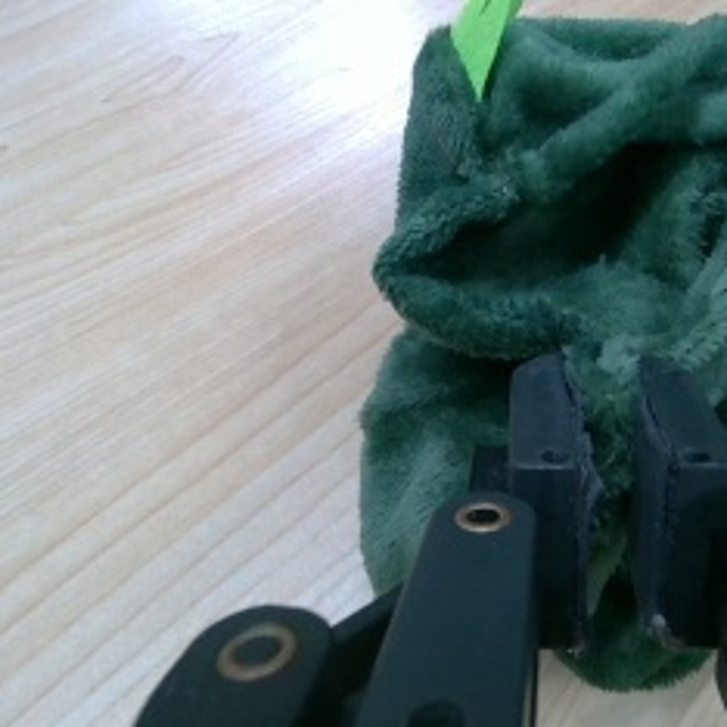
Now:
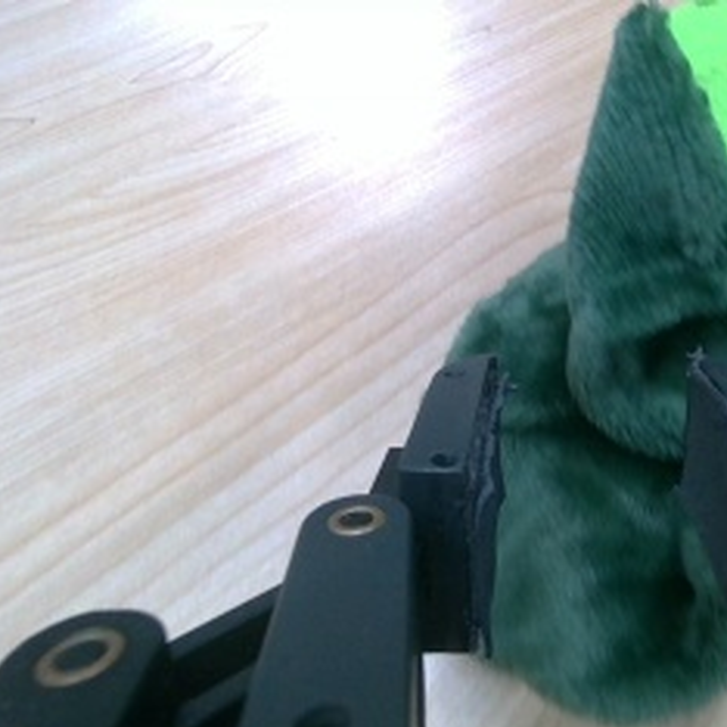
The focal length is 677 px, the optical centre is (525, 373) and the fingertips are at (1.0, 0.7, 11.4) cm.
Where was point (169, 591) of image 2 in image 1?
[151, 627]
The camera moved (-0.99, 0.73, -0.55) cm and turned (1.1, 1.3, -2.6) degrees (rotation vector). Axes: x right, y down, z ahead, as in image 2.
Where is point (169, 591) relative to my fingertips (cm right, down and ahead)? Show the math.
Same point in image 1: (151, 627)
Lens distortion: small
Corrected for the turn = (151, 627) rotated by (-1.1, -1.3, 2.6) degrees = (116, 627)
Parallax in x = 116 - 169 = -53 px
Pixels from centre = 116 - 525 = -409 px
Depth = (focal length · move right - pixels from centre · move ahead) / parallax = (677 · (-0.99) - (-409) · (-0.55)) / (-53) = (-670.23 - 224.95) / (-53) = -895.18 / (-53) = 16.9 cm
Right of the camera = (x - centre x) · depth / focal length = (169 - 525) · 16.9 / 677 = -8.9 cm
Down from the camera = (y - centre y) · depth / focal length = (591 - 373) · 16.9 / 677 = 5.4 cm
Offset = (right, down, depth) - fingertips = (-8.9, 5.4, 16.9) - (1.0, 0.7, 11.4) = (-9.9, 4.7, 5.5) cm
Would closing now pinch that exact spot? no
